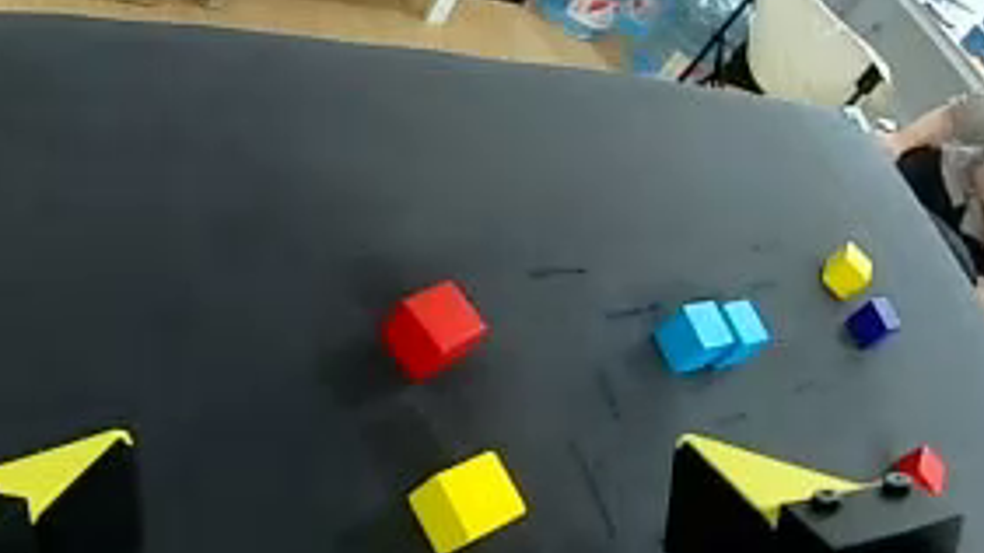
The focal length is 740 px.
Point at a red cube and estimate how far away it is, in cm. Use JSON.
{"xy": [432, 327], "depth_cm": 31.8}
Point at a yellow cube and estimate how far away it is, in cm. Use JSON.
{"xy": [463, 502], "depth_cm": 26.6}
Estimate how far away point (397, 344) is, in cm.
33.1
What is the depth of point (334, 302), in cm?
34.3
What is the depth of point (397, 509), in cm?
28.4
